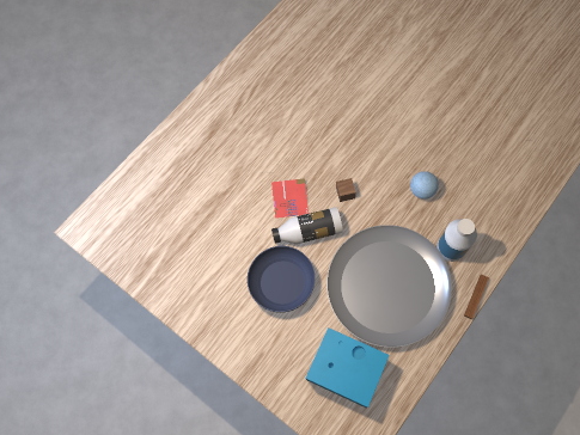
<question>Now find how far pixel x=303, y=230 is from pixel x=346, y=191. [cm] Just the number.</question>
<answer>12.3</answer>
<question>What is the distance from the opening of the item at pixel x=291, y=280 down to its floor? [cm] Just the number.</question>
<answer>3.3</answer>
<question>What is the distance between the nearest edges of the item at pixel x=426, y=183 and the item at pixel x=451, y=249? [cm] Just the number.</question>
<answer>7.8</answer>
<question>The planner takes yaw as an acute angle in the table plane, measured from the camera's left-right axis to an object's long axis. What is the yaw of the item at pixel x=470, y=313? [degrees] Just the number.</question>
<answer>63</answer>
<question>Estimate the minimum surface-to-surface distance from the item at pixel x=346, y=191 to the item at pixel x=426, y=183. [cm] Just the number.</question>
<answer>11.3</answer>
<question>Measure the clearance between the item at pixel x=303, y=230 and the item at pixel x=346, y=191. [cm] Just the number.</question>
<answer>2.4</answer>
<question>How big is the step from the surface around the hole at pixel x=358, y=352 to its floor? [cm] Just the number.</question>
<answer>1.0</answer>
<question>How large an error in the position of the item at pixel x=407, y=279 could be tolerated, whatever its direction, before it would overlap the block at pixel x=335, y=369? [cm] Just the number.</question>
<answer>1.0</answer>
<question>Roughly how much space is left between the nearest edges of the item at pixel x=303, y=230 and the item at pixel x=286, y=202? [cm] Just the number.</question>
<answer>1.9</answer>
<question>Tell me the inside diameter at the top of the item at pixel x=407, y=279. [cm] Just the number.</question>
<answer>23.7</answer>
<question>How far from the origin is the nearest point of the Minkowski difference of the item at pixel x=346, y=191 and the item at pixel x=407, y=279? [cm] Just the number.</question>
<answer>7.6</answer>
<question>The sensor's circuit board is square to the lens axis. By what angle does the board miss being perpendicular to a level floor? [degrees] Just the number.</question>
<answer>69</answer>
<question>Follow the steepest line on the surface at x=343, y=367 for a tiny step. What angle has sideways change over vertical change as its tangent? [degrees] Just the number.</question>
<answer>90</answer>
